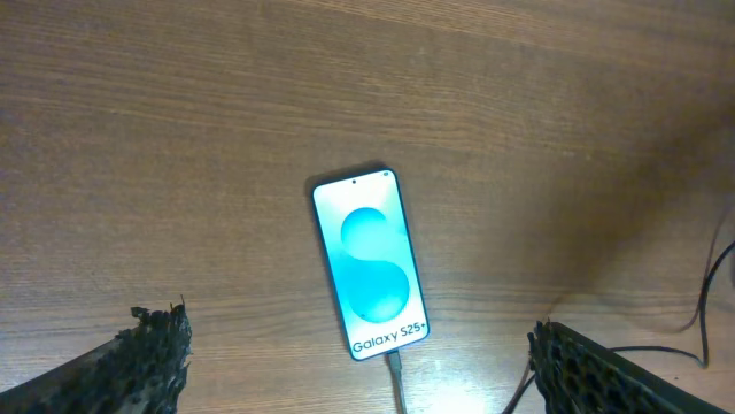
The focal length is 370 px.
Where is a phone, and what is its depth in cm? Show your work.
Pixel: (358, 206)
Endpoints: (351, 176), (392, 348)
Apparent size = sqrt((392 - 351)^2 + (348 - 176)^2) = 177 px
True size: about 15.6 cm
Distance from the camera = focal length * true size / apparent size = 370 * 15.6 / 177 = 32.6 cm
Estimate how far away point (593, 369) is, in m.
0.08
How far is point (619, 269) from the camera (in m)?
0.41
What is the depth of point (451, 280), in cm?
35.3
